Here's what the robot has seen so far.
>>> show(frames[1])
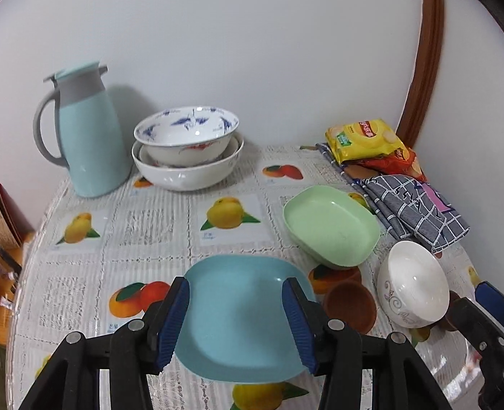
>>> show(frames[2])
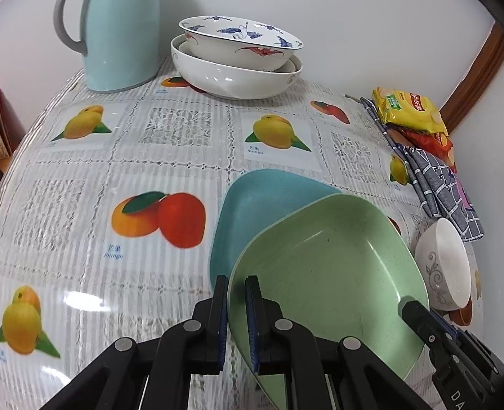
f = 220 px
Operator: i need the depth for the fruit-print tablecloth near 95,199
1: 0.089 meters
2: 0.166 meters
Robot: 2
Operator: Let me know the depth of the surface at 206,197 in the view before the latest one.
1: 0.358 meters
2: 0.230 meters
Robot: 1
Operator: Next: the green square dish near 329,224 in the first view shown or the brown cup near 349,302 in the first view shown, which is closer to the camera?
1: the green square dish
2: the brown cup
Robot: 2
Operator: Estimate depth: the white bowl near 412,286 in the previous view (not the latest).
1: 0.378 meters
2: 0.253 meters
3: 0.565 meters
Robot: 2
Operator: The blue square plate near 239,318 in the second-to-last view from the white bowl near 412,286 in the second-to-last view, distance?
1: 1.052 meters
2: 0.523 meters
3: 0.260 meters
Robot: 3
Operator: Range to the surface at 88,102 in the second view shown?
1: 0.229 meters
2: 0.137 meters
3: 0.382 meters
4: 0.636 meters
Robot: 1
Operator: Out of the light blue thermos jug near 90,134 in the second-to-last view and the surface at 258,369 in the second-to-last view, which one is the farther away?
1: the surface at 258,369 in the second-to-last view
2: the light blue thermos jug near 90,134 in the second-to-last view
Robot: 2
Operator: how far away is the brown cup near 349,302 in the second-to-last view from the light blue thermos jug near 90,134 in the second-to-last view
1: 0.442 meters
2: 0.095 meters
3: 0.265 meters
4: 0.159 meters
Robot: 1
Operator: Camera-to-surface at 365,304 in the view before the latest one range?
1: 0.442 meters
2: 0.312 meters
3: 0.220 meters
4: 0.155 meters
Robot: 3
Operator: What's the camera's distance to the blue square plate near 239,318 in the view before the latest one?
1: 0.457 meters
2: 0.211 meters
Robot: 2
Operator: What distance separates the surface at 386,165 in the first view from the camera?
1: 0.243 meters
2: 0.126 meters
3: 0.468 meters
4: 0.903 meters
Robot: 3
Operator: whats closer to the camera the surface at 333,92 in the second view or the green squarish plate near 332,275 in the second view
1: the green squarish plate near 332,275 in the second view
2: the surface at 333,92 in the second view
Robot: 1
